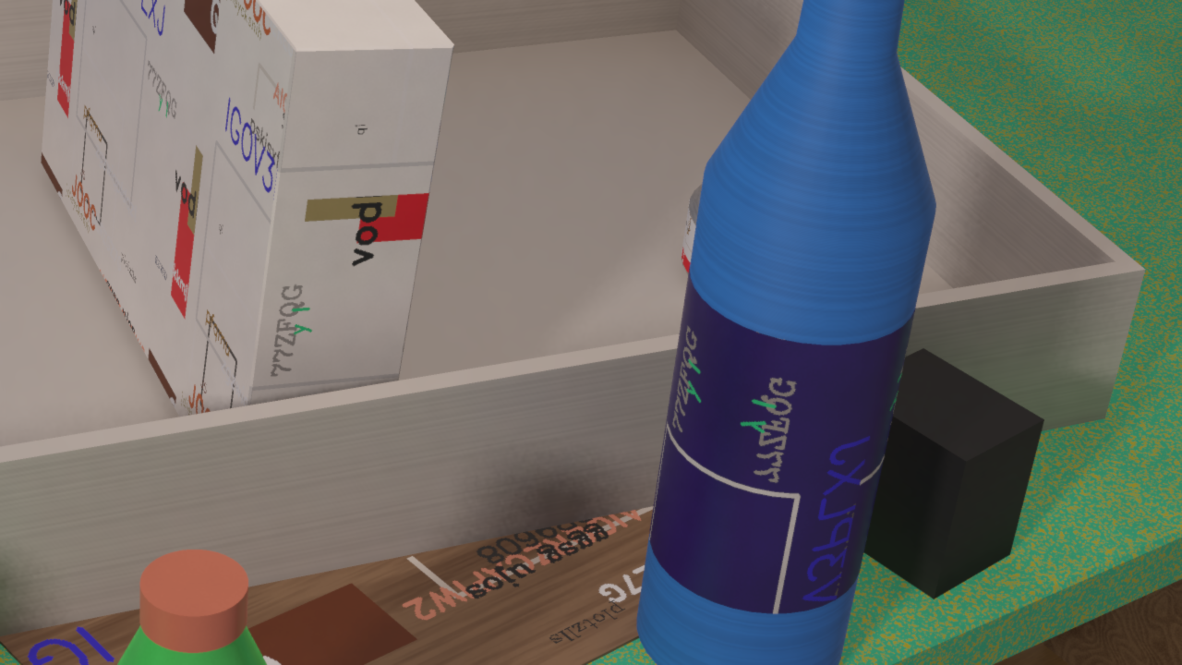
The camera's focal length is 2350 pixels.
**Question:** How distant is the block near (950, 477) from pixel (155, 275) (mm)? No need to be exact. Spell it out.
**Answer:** three hundred twenty-five millimetres

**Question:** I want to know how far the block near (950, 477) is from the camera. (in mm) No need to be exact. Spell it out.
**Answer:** eight hundred sixty-six millimetres

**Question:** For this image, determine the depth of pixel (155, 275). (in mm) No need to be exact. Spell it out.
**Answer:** nine hundred forty millimetres

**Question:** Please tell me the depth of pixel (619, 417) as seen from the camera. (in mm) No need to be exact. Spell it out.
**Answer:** eight hundred eighty-seven millimetres

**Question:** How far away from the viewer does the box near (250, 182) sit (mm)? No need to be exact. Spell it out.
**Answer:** eight hundred thirty millimetres

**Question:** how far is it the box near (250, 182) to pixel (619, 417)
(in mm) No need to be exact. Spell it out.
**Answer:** one hundred sixty-six millimetres

